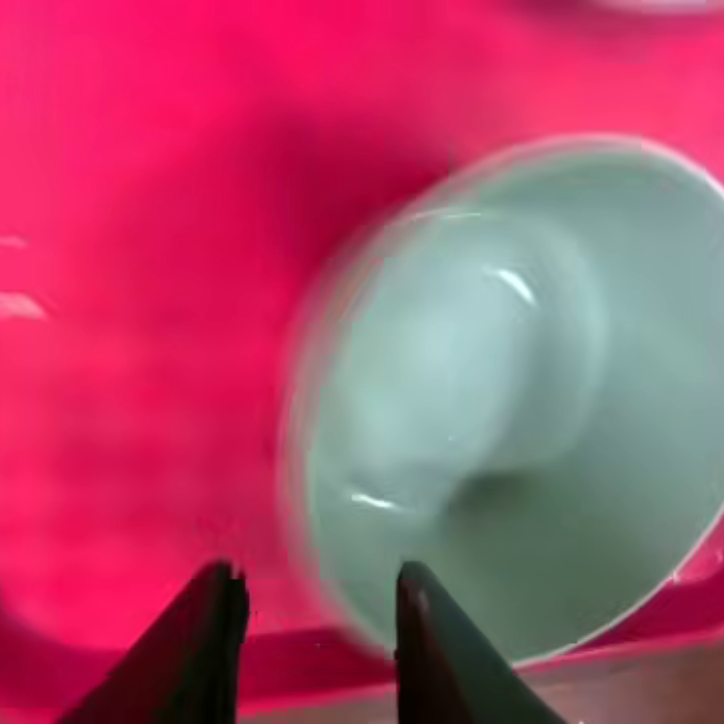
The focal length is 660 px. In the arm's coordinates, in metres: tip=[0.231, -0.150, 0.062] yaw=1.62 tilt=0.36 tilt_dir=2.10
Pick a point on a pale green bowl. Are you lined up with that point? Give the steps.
Pale green bowl: at (539, 393)
Spot straight below the gripper: (223, 416)
Offset right in the image: about 0.088 m
Offset up in the image: about 0.000 m
Image right, in the arm's axes = (cos(yaw), sin(yaw)) = (cos(1.62), sin(1.62)) = (-0.049, 0.999)
Image up, in the arm's axes = (-sin(yaw), cos(yaw)) = (-0.999, -0.049)
Move = offset right * image right + offset up * image up = 0.088 * (-0.049, 0.999) + 0.000 * (-0.999, -0.049) = (-0.004, 0.088) m
Goal = tip + move = (0.231, -0.150) + (-0.004, 0.088) = (0.227, -0.062) m
Distance to move = sqrt((-0.004)^2 + 0.088^2) = 0.088 m
Lined up (within 0.02 m)? 0.088 >= 0.02, so no
